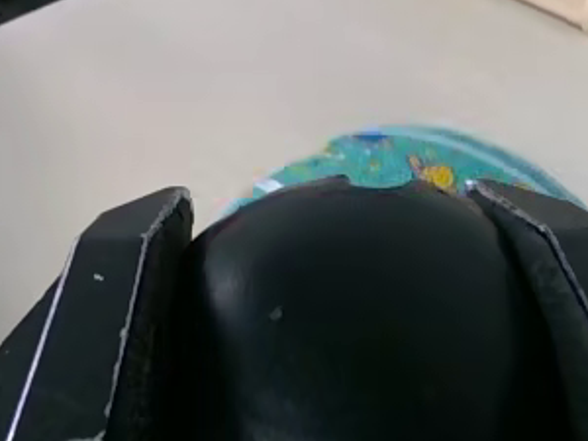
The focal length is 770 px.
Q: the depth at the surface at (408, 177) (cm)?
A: 29.6 cm from the camera.
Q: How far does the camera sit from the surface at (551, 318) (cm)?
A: It's 7.5 cm away.
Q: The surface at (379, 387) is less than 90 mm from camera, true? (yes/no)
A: Yes
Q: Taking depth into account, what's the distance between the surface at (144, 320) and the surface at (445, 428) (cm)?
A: My estimate is 2.8 cm.
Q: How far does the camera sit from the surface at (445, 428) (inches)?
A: 2.6 in.
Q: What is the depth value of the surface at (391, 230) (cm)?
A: Around 7.8 cm.
